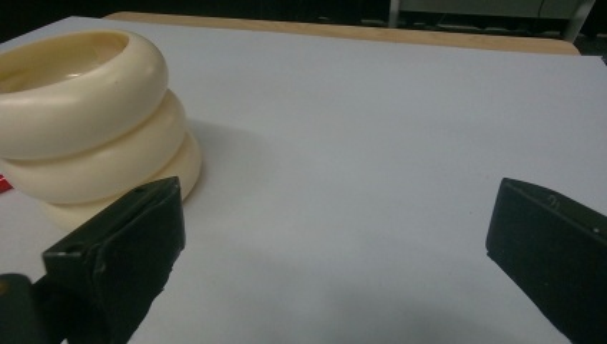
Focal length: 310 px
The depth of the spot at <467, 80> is 29.7cm.
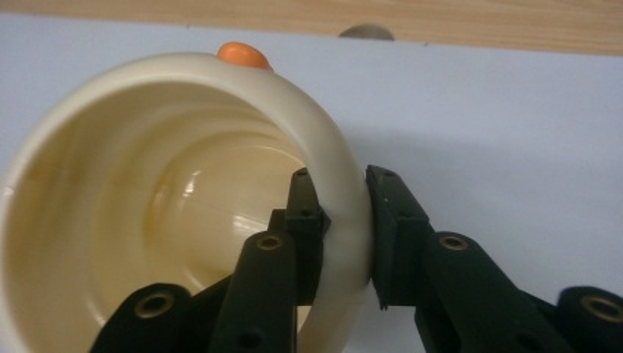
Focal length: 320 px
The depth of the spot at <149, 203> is 16.9cm.
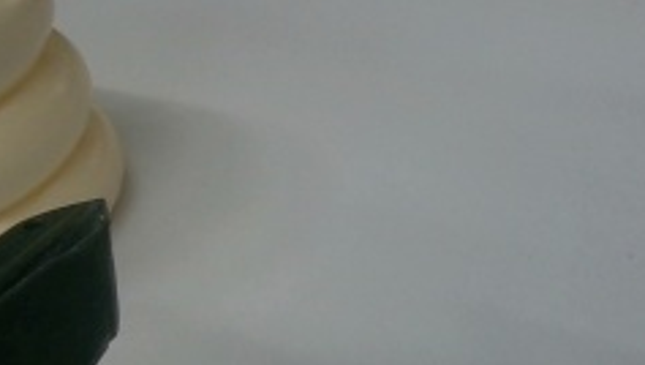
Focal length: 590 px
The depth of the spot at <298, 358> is 17.3cm.
